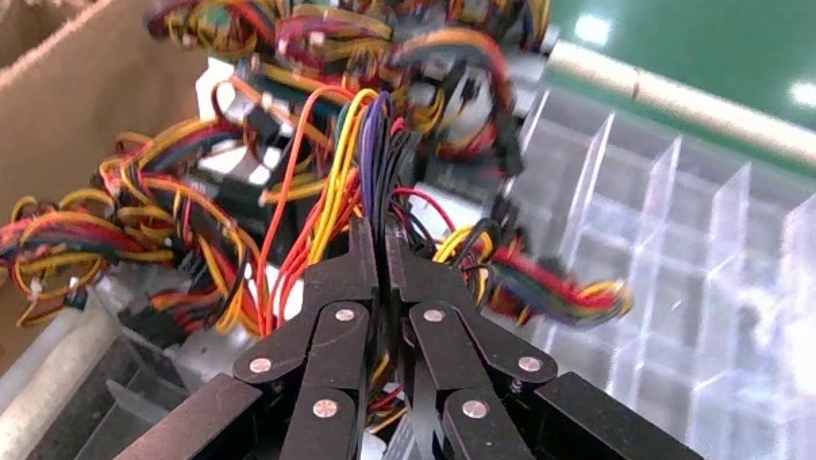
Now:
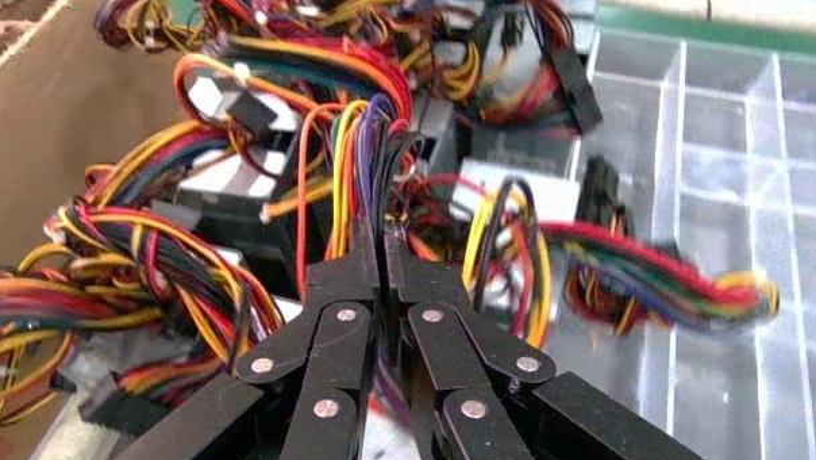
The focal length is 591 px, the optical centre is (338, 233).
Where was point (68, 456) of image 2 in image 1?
[74, 358]
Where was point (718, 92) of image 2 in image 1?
[629, 159]
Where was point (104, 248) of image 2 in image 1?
[148, 203]
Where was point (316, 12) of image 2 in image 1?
[324, 46]
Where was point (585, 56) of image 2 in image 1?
[523, 118]
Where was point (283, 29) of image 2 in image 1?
[295, 53]
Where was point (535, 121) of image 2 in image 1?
[475, 162]
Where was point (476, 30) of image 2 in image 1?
[444, 82]
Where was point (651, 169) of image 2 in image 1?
[567, 211]
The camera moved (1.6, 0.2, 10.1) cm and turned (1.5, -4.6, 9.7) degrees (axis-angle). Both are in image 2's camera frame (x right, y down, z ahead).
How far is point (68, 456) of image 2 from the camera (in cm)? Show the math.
In image 1: (74, 358)
Lens distortion: small
Without the rotation = (74, 358) rotated by (-1.5, 4.6, -9.7) degrees = (152, 408)
Shift in x = 152 - 68 = 84 px
Pixels from centre = 152 - 338 = -186 px
Depth = (focal length * move right - pixels from centre * move ahead) / shift = (591 * 1.6 - (-186) * 10.1) / 84 = (945.6 - (-1878.6)) / 84 = 2824.2 / 84 = 33.6 cm
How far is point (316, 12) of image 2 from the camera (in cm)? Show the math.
In image 1: (324, 46)
Lens distortion: small
Without the rotation = (324, 46) rotated by (-1.5, 4.6, -9.7) degrees = (341, 64)
Shift in y = 64 - 12 = 52 px
Pixels from centre = 64 - 233 = -169 px
Depth = (focal length * move down - pixels from centre * move ahead) / shift = (591 * 0.2 - (-169) * 10.1) / 52 = (118.2 - (-1706.9)) / 52 = 1825.1 / 52 = 35.1 cm
